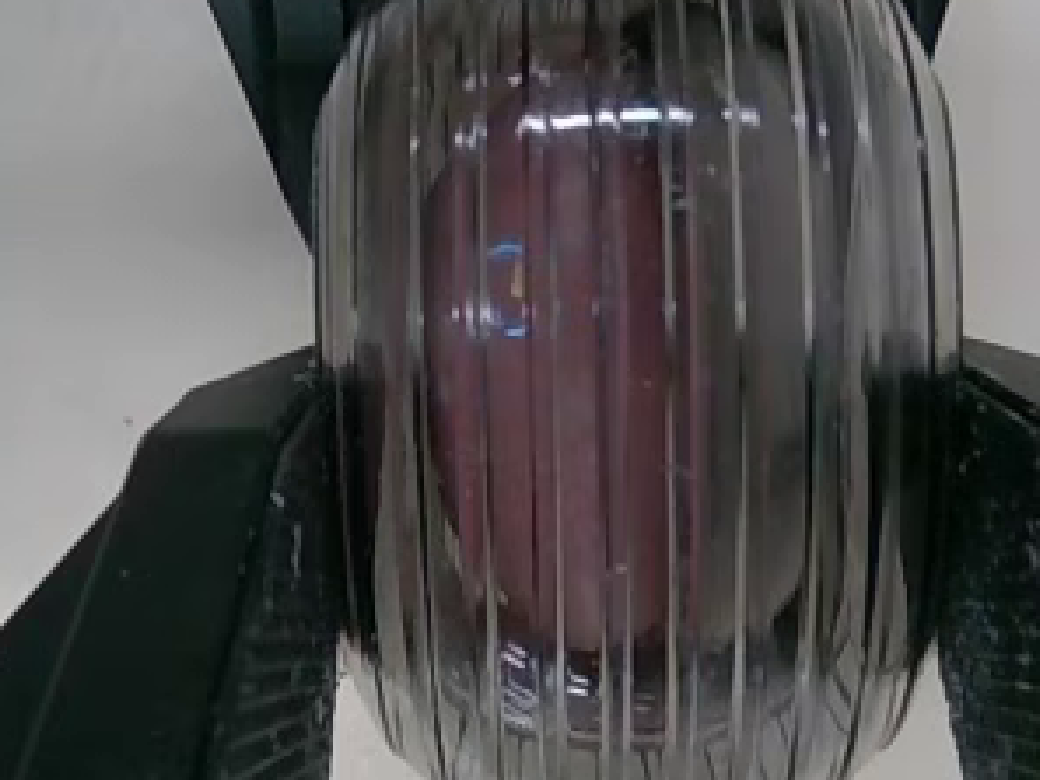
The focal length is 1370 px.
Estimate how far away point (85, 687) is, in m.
0.063
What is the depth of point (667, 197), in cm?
8.0
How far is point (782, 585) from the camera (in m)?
0.083
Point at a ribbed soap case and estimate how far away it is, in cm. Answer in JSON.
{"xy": [639, 362], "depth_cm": 8.0}
